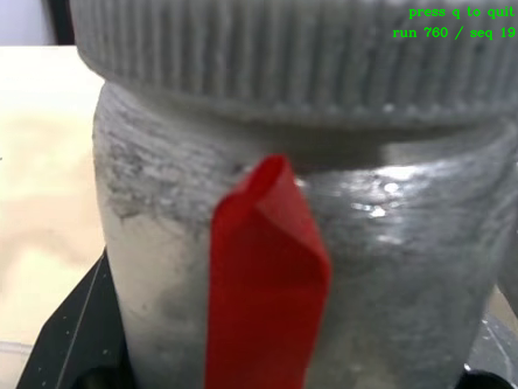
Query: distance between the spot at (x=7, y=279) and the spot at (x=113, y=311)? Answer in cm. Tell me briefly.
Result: Estimated: 24.0 centimeters.
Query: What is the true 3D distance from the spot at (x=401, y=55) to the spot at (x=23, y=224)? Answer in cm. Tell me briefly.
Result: Just about 31.4 centimeters.
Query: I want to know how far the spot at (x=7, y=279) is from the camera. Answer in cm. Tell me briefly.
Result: Roughly 26.4 centimeters from the viewpoint.
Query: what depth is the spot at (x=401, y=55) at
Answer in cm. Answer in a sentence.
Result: The camera is 4.9 centimeters from the spot at (x=401, y=55).
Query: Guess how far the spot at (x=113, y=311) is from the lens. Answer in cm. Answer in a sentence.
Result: The spot at (x=113, y=311) sits about 6.4 centimeters away.
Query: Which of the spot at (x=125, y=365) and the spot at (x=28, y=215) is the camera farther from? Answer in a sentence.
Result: The spot at (x=28, y=215), it's more distant.
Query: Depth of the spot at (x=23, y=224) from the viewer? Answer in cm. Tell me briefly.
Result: Maybe 30.5 centimeters.
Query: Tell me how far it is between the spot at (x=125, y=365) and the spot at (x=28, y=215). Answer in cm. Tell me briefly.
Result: 29.2 centimeters
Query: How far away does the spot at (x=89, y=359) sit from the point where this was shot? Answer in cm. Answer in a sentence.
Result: The depth is 5.8 centimeters.
